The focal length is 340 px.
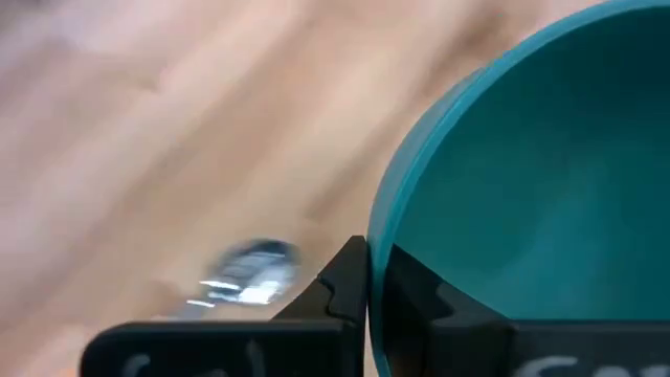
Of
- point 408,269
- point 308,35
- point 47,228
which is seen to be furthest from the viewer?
point 308,35

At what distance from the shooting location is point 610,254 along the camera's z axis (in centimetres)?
14.1

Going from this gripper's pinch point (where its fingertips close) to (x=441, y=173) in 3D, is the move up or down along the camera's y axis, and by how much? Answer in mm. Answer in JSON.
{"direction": "up", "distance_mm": 26}

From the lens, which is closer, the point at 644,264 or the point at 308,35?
the point at 644,264

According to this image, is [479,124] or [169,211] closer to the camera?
[479,124]

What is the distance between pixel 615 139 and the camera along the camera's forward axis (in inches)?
5.08

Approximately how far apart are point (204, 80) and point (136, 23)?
0.06m

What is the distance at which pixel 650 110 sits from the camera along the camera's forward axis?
0.401ft

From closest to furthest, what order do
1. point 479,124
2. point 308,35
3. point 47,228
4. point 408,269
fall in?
point 408,269, point 479,124, point 47,228, point 308,35

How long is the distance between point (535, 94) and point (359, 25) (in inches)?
7.61

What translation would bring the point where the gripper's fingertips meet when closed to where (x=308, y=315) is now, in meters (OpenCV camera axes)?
(-0.015, 0.003, -0.050)

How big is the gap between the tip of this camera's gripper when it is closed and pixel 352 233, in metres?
0.15

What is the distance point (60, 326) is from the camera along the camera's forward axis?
0.685 ft

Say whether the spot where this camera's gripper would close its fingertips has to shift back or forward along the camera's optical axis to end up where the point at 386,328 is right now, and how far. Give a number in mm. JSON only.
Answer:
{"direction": "back", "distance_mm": 27}

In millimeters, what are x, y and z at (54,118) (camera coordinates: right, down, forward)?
(-178, -46, 211)

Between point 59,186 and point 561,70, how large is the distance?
10.63 inches

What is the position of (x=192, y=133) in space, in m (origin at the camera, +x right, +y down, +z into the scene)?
(-0.101, -0.040, 0.233)

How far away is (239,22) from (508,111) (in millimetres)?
207

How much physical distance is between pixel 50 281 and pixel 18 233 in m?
0.04

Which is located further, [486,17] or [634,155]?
[486,17]

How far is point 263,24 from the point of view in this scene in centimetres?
24.9

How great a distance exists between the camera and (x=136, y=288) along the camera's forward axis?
22.1cm

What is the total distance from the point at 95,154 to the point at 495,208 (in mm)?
236

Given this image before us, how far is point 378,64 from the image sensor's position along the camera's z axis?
0.901ft

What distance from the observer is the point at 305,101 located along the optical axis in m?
0.26

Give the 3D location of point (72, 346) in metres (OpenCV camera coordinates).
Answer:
(-0.166, 0.097, 0.210)

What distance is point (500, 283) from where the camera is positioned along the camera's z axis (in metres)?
0.14
